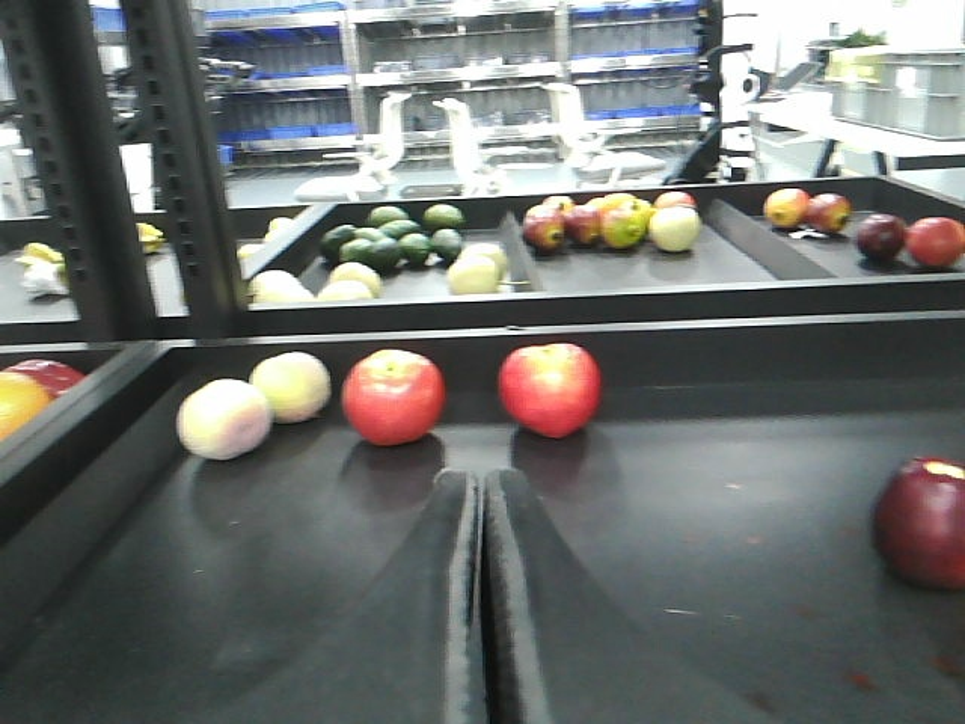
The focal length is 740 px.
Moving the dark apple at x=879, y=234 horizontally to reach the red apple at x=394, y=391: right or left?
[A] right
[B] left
B
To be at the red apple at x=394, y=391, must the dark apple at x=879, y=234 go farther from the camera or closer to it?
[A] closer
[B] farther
A
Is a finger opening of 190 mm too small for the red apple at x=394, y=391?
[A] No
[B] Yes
A
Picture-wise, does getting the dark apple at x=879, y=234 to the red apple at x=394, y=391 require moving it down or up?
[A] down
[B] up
A
